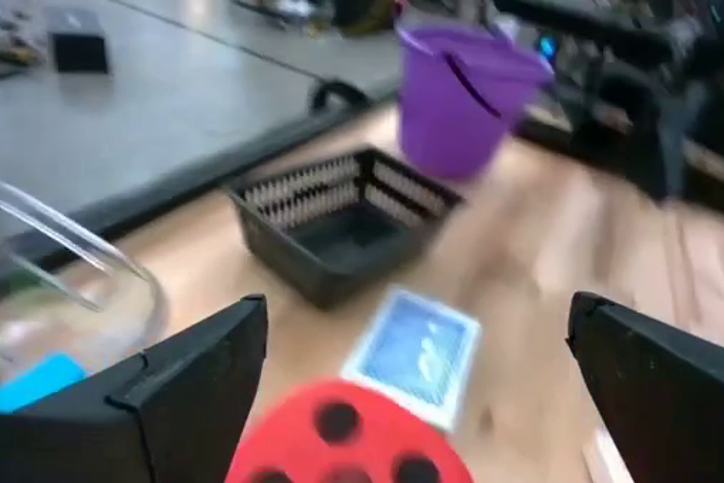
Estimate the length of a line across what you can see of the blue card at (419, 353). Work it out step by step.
Real size ≈ 6.6 cm
Edge pixels: (369, 327), (467, 379)
Apparent size = √((467 − 369)² + (379 − 327)²) = 111 px
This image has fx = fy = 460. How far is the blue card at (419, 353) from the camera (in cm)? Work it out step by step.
Distance from the camera = focal length × real size ÷ apparent size = 460 × 6.6 ÷ 111 = 27.4 cm
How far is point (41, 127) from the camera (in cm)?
205.4
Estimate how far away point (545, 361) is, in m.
0.318
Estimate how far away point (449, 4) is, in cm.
504.0
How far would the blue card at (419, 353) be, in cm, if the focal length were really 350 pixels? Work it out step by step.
Distance from the camera = focal length × real size ÷ apparent size = 350 × 6.6 ÷ 111 = 20.8 cm
